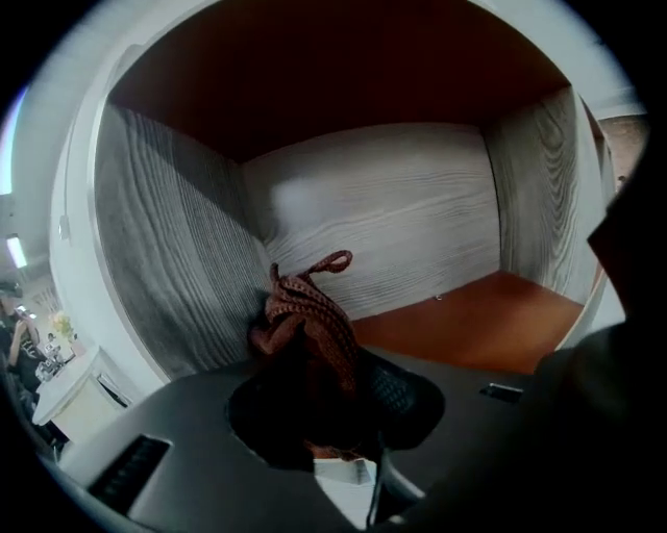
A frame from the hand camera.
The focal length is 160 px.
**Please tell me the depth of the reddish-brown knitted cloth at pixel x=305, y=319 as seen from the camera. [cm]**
roughly 8.6cm

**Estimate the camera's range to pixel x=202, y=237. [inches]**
roughly 3.1in

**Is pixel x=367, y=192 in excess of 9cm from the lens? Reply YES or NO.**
YES

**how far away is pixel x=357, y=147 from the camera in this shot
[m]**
roughly 0.133m

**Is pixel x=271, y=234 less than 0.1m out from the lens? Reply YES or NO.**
NO

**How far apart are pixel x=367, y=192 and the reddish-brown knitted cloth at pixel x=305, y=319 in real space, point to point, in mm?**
roughly 129mm

